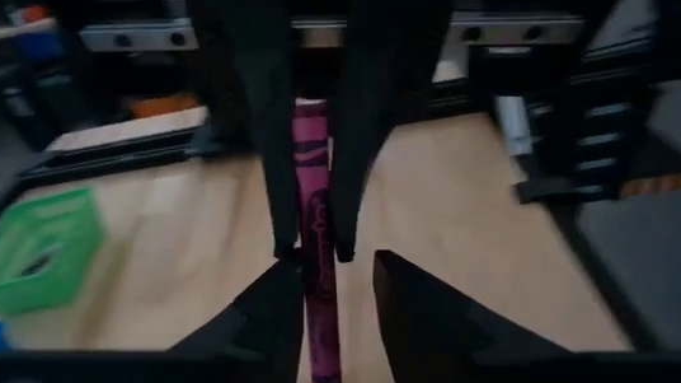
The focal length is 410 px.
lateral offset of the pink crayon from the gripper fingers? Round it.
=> 1 cm left
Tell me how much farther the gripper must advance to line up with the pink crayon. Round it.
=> 2 cm
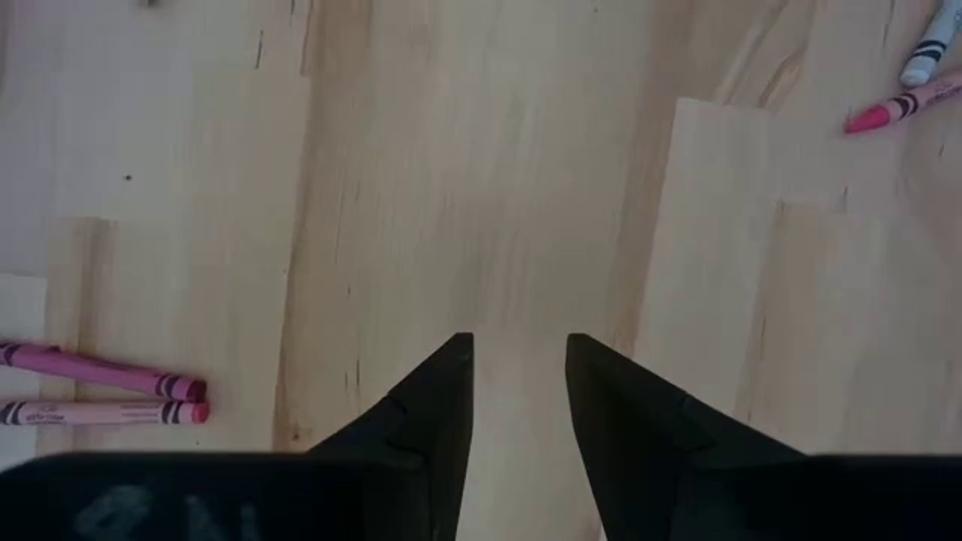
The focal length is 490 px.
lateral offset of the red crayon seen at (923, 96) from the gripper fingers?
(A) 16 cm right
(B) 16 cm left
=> A
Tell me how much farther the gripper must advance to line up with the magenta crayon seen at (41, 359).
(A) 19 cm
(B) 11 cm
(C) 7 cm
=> C
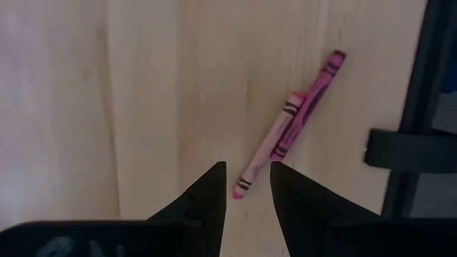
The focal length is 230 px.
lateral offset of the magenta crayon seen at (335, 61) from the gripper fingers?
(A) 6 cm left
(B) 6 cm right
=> B
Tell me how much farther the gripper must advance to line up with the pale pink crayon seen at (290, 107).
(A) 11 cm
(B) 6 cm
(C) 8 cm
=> B
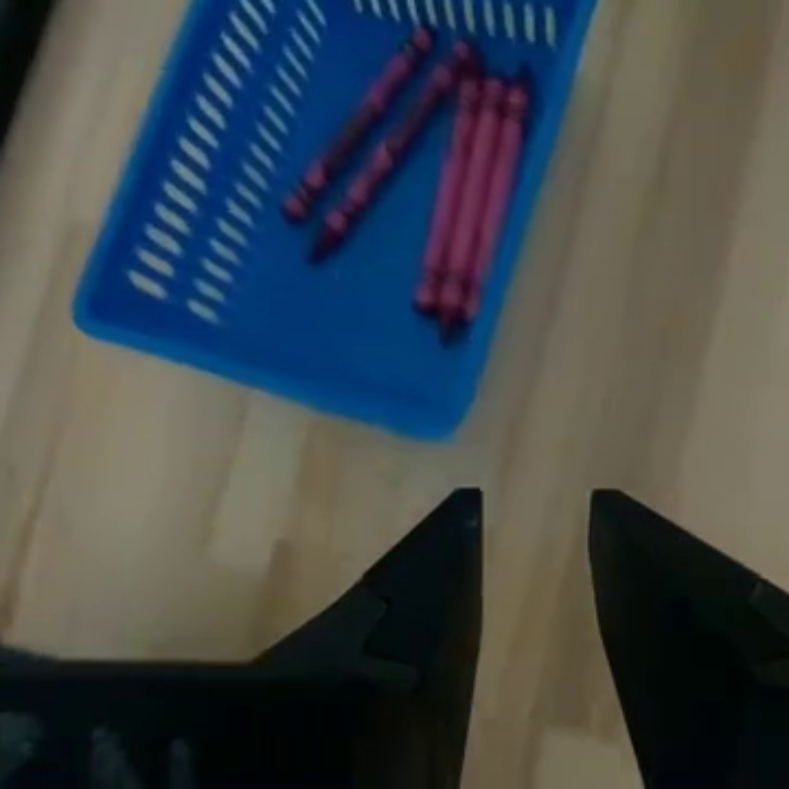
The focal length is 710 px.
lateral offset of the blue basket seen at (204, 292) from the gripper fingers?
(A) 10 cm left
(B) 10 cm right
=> A
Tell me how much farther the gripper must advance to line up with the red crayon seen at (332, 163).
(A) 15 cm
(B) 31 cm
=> A
